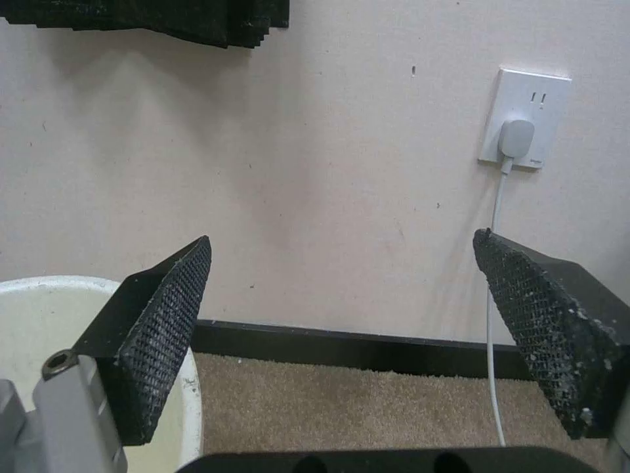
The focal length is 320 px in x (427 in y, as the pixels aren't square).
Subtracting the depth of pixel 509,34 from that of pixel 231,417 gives 4.4 in.
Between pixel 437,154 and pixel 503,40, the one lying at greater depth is pixel 437,154.
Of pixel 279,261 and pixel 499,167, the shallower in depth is pixel 499,167.
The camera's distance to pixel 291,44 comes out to 15.2 in.
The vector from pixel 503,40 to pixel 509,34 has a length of 0.3 in.
